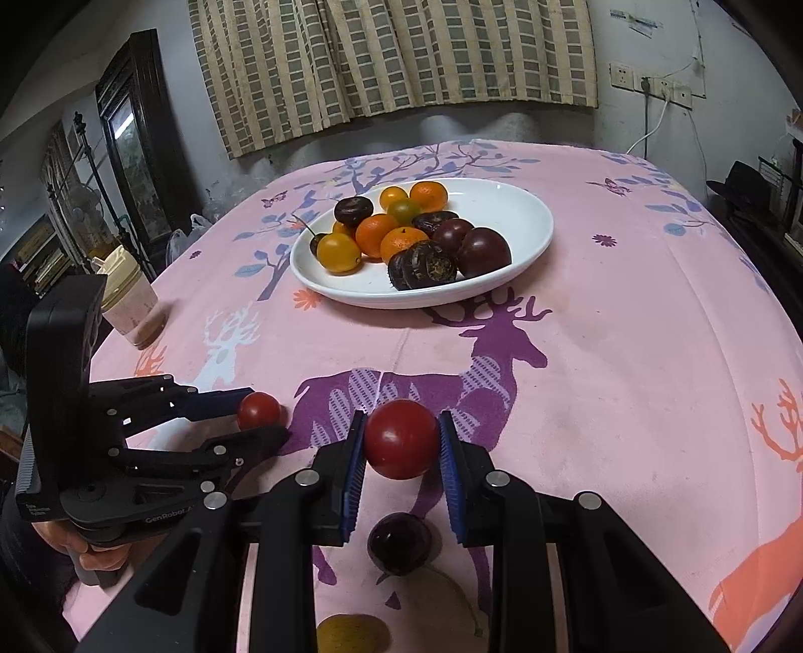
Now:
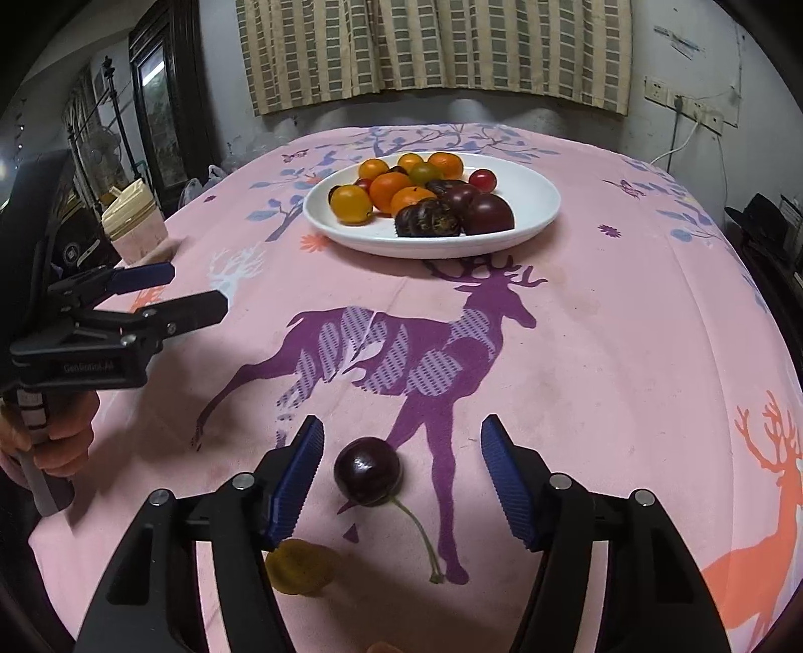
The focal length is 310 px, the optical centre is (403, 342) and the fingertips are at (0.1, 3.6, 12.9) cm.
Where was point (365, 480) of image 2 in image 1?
[399, 553]
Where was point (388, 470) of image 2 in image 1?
[420, 540]
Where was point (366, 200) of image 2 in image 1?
[353, 247]
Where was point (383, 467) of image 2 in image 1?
[414, 538]
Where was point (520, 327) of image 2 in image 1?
[531, 368]
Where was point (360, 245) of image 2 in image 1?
[355, 301]
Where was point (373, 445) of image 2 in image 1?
[402, 520]
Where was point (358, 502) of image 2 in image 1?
[395, 574]
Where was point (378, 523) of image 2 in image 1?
[417, 589]
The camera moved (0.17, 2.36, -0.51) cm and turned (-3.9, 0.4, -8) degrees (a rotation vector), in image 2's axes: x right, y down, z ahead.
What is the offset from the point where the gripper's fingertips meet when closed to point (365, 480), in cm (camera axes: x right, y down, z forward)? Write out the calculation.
In image 1: (399, 553)
Lens distortion: too large to triangulate
Depth by eye: about 11.6 cm
Right of the camera: about -1.5 cm
Down from the camera: about 5.6 cm
From the fingertips = (right, down, depth) - fingertips = (-1.5, 5.6, 11.6) - (0.1, 3.6, 12.9) = (-1.6, 2.0, -1.3) cm
Between the fingers? maybe
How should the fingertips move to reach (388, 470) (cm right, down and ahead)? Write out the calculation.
In image 1: (420, 540)
Lens distortion: too large to triangulate
Depth by eye: about 11.8 cm
Right of the camera: about -0.6 cm
Down from the camera: about 5.2 cm
From the fingertips = (right, down, depth) - fingertips = (-0.6, 5.2, 11.8) - (0.1, 3.6, 12.9) = (-0.7, 1.6, -1.1) cm
Between the fingers? maybe
